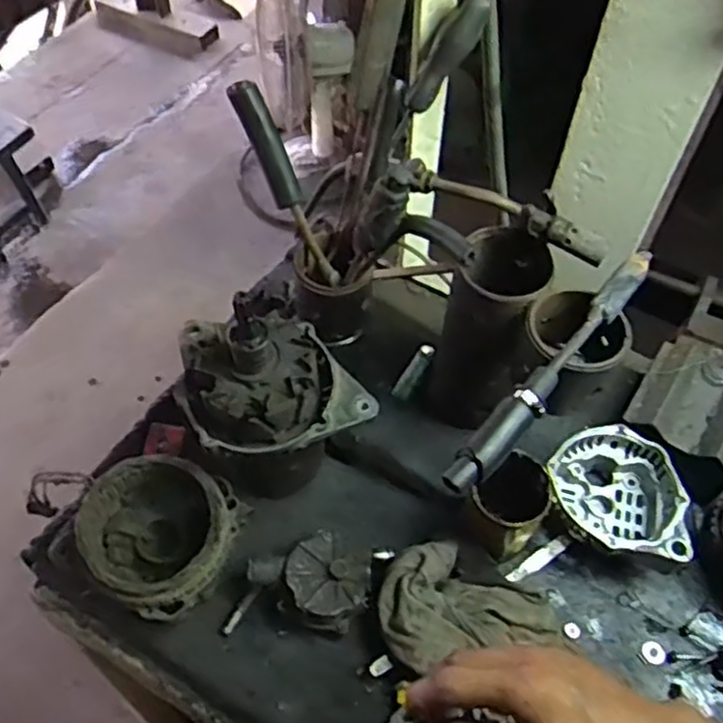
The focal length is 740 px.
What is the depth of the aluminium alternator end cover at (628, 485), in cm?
73.8
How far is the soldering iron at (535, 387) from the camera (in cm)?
58.7
